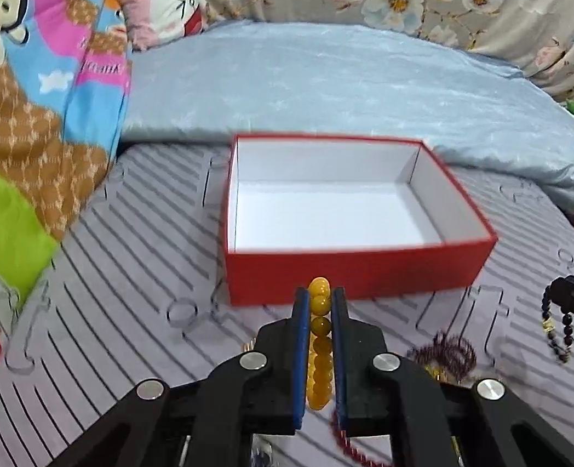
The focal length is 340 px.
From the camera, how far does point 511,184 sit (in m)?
0.439

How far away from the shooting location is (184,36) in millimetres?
861

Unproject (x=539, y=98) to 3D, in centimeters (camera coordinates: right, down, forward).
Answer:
(84.8, -44.7, 83.3)

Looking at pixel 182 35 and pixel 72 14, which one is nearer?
pixel 72 14

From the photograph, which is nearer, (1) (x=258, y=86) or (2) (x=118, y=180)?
(2) (x=118, y=180)

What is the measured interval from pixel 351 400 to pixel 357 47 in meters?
1.029

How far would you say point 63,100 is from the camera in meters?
0.378

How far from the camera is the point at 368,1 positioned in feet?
3.038

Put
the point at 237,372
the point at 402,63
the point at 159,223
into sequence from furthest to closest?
the point at 402,63, the point at 159,223, the point at 237,372

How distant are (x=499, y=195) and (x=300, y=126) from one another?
302mm

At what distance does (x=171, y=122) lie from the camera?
435mm

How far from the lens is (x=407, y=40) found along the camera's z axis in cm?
95.2

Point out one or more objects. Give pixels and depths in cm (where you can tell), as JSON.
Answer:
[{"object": "dark bead bracelet", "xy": [556, 334]}, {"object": "dark red bracelet", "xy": [362, 450]}, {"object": "striped sheet", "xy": [110, 290], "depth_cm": 26.8}, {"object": "red box", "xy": [357, 274], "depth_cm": 25.1}, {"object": "yellow bead bracelet", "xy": [320, 345]}]

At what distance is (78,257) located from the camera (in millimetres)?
288

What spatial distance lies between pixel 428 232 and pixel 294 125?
22.9 centimetres

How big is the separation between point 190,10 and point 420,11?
2.558ft

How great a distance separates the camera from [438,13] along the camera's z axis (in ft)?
2.999

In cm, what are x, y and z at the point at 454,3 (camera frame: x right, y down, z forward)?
(57.1, -80.0, 86.7)
